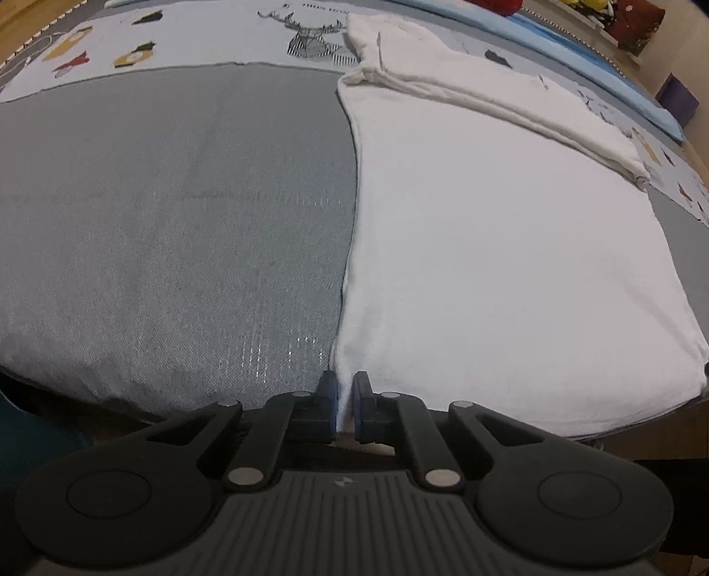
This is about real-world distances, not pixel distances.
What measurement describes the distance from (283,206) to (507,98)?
32.4 cm

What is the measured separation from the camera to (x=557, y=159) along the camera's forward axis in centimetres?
31.9

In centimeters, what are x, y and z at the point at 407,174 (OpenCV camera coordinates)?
(4.2, -9.0, 25.3)

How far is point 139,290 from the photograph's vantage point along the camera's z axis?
0.172m

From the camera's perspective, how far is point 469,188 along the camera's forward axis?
0.856 ft

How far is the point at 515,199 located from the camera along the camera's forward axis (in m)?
0.267

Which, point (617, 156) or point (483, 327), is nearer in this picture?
point (483, 327)

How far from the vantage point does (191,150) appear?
0.227m

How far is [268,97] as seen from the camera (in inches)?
10.70

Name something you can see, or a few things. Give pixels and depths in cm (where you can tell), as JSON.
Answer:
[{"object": "grey cushion", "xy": [174, 221], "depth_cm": 19.7}, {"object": "white garment", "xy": [504, 276], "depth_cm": 22.6}, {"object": "pale printed sheet", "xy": [129, 46]}, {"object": "thick band", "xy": [490, 91]}]

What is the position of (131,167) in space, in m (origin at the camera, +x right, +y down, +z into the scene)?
(-0.176, -0.097, 0.210)

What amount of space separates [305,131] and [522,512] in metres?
0.280

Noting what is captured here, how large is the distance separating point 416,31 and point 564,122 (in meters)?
0.248

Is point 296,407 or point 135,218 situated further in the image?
point 135,218

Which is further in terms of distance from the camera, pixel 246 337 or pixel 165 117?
pixel 165 117

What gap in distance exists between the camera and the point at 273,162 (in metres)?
0.234

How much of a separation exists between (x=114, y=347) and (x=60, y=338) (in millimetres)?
46

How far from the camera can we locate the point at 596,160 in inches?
14.22
